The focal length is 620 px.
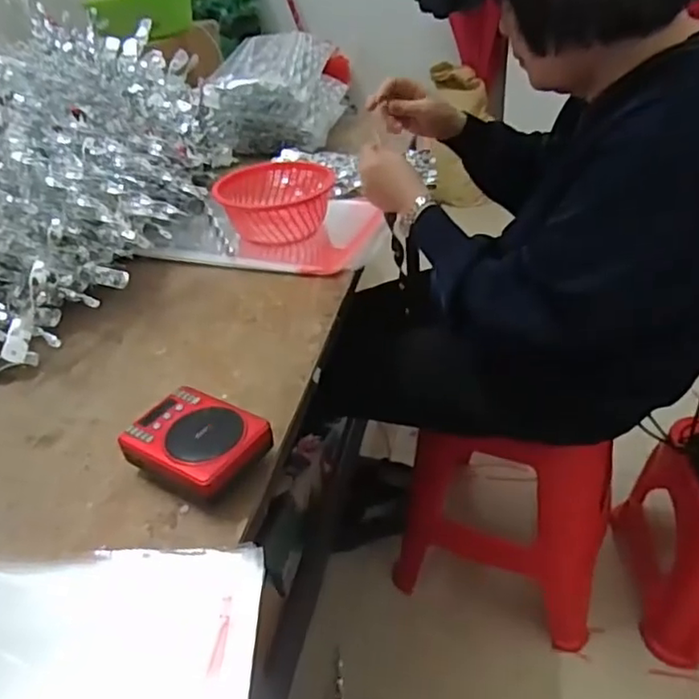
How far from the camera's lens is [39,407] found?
0.696 meters

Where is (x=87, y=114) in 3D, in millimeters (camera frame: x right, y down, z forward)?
(-401, -360, 944)

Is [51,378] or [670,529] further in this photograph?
[670,529]

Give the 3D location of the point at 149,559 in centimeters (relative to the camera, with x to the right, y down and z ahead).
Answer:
(-15.4, 16.2, 47.4)

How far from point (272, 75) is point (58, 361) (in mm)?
774

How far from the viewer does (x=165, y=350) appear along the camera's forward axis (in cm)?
74.7

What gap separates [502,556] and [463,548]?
2.82 inches

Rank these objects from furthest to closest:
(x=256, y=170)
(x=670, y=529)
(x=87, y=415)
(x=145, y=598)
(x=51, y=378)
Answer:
(x=670, y=529), (x=256, y=170), (x=51, y=378), (x=87, y=415), (x=145, y=598)

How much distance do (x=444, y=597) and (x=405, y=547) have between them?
0.605 feet

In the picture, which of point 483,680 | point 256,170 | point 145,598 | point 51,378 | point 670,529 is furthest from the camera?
point 483,680

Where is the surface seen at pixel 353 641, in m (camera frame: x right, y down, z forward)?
(0.009, 0.617, 1.302)

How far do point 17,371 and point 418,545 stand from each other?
2.596 ft

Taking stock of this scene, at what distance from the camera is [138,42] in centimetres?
122.7

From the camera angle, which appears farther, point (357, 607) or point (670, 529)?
point (357, 607)

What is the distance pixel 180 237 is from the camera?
1.138 metres

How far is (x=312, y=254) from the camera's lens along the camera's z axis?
3.171 feet

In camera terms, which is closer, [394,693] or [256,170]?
[256,170]

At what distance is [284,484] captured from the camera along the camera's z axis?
1305 millimetres

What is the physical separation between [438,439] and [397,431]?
527 millimetres

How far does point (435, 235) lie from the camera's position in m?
0.808

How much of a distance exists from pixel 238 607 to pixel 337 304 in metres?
0.450

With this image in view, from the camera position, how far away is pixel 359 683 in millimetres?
1281

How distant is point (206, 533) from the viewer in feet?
1.711
